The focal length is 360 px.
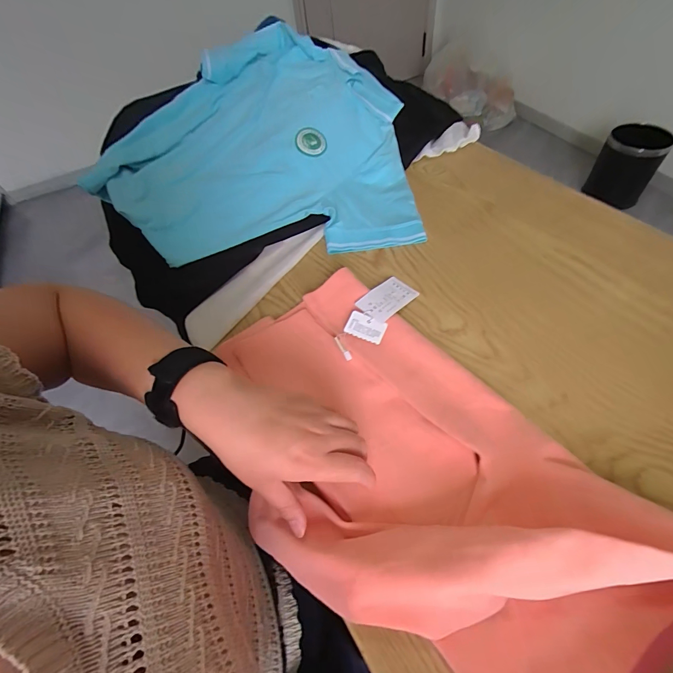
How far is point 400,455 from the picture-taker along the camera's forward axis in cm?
34.2

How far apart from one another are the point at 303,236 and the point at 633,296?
0.441m

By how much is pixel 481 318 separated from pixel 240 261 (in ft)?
1.116

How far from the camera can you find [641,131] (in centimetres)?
151.5

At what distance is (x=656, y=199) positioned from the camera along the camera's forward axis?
165.4 cm

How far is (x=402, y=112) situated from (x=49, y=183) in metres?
2.140

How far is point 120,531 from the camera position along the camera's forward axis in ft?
0.642

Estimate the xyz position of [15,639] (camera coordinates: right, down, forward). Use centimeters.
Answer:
(-12.6, 11.9, 14.1)

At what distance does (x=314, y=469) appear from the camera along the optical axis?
10.41 inches

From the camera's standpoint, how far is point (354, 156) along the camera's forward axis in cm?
61.1

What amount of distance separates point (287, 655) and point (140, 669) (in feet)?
0.849

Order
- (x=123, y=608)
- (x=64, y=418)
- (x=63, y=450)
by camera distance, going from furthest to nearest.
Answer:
(x=64, y=418) → (x=63, y=450) → (x=123, y=608)

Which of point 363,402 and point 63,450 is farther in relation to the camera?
point 363,402

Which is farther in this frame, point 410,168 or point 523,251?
point 410,168

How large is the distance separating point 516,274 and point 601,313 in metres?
0.106

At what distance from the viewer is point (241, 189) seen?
591 mm

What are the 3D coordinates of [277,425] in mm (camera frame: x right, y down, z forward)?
(-44, 67, 270)

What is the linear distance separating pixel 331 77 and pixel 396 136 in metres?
0.160

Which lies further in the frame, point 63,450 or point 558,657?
point 558,657

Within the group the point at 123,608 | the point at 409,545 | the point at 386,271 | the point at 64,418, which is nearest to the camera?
the point at 123,608

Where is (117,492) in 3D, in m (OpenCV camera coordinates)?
(-0.126, 0.090, 0.208)

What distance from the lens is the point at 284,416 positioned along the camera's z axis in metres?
0.276

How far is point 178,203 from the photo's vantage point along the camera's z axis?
57.8 cm
